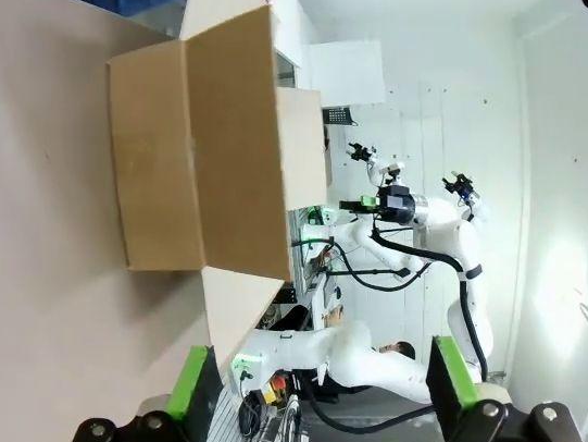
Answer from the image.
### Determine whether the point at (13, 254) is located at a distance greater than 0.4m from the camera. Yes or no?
No.

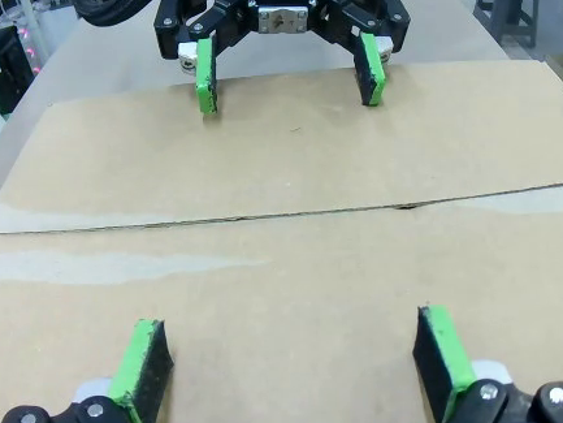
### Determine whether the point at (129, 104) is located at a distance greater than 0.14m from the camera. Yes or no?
Yes.

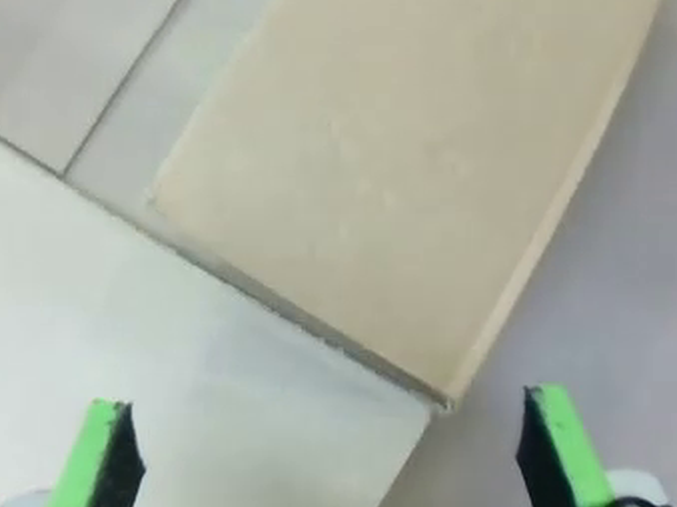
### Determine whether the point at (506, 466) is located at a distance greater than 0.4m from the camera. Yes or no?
No.

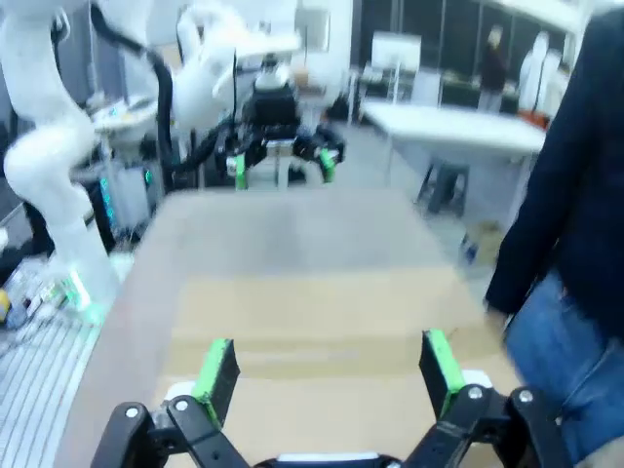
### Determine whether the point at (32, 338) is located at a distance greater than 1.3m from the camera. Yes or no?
No.

